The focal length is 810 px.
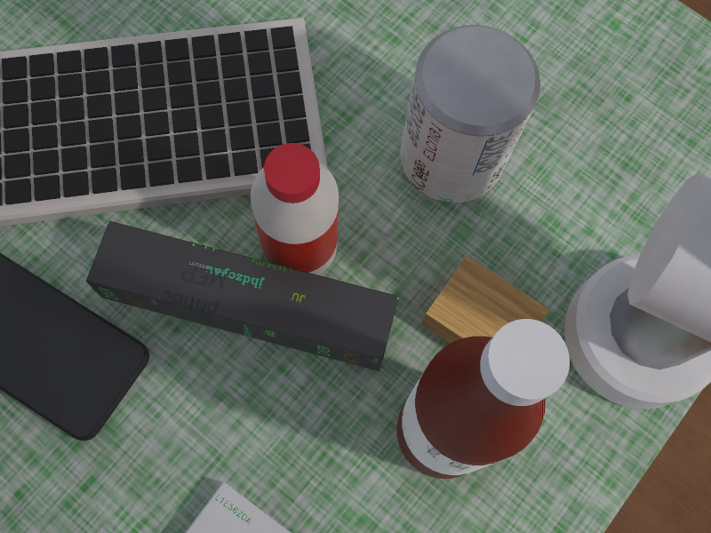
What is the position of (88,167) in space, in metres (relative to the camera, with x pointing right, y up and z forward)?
(-0.181, 0.067, 0.549)

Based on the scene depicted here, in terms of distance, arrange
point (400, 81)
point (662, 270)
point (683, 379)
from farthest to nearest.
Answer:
point (400, 81) > point (683, 379) > point (662, 270)

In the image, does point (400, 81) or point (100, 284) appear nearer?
point (100, 284)

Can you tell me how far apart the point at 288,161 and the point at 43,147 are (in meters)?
0.210

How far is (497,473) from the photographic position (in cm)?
50.9

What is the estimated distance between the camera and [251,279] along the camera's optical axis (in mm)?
503

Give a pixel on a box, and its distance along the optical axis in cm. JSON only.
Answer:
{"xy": [243, 295], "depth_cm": 49.9}

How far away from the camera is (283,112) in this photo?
56.3 centimetres

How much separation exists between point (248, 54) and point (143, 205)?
132mm

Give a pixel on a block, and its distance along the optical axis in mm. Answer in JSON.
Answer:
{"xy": [478, 304], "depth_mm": 514}

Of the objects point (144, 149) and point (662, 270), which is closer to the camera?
point (662, 270)

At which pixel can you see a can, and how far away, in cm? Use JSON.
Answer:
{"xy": [467, 111], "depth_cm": 46.3}

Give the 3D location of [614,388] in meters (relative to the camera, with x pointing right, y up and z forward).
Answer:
(0.159, -0.075, 0.497)

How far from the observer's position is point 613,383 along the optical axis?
0.496 meters

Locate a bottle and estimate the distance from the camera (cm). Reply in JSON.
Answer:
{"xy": [482, 399], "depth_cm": 32.6}

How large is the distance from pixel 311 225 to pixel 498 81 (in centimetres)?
13.7

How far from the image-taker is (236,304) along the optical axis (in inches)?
19.58

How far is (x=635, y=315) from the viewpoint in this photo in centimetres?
46.4

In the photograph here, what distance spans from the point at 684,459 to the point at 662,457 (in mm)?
37

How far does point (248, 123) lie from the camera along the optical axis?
56.1 cm

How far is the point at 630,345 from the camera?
485 millimetres
